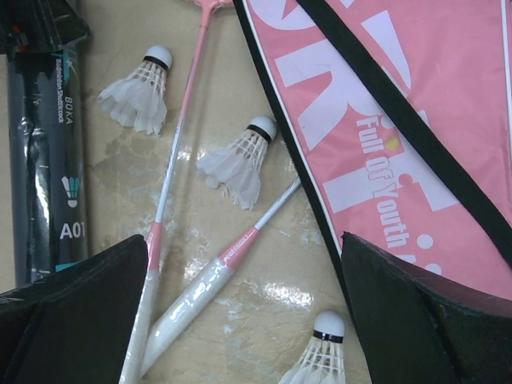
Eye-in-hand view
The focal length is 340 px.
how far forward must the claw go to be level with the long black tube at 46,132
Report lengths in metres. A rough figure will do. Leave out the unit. 0.18
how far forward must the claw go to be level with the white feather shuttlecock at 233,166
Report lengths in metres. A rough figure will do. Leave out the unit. 0.12
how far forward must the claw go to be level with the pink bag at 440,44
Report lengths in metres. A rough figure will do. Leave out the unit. 0.19
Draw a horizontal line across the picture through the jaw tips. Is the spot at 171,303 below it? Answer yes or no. yes
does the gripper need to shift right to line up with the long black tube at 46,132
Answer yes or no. no
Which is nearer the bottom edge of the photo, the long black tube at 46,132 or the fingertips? the fingertips
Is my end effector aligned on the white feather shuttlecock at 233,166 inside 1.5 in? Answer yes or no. no
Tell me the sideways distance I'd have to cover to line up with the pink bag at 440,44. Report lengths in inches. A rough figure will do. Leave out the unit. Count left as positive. -6
